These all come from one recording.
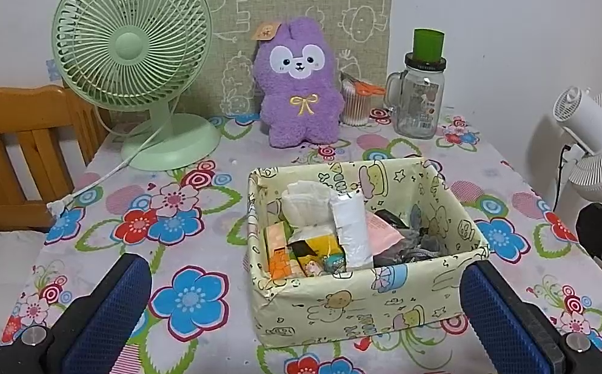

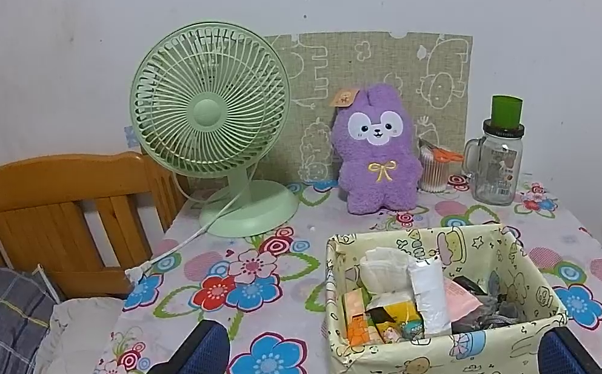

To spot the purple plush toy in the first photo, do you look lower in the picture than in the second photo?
no

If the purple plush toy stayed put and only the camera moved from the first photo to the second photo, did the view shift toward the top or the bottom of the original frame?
the top

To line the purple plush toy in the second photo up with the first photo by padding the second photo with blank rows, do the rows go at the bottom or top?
bottom

